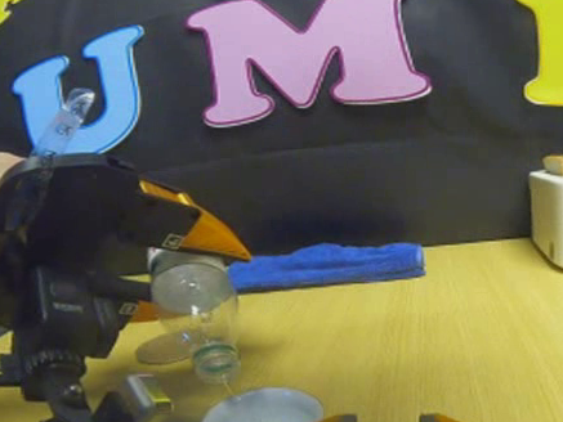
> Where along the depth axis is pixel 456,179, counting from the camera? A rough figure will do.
0.66 m.
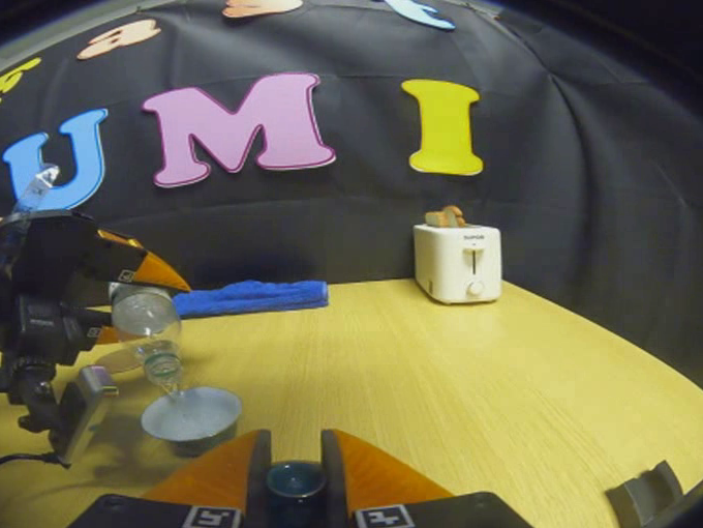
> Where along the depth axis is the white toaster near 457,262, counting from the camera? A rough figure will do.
0.58 m.
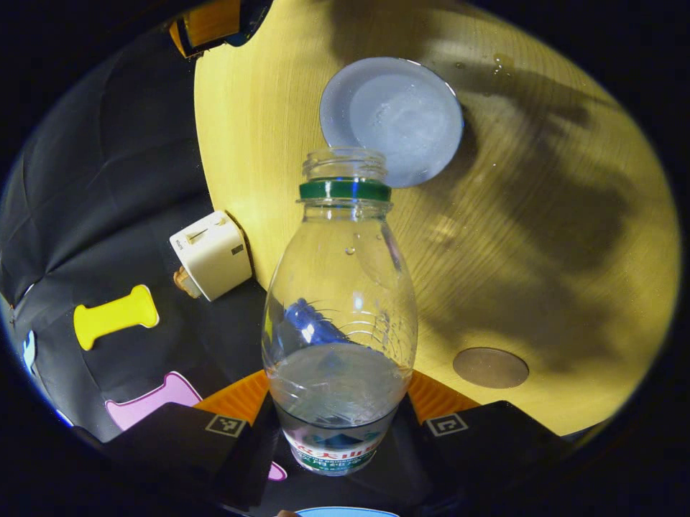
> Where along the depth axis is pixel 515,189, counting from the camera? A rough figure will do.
0.10 m.
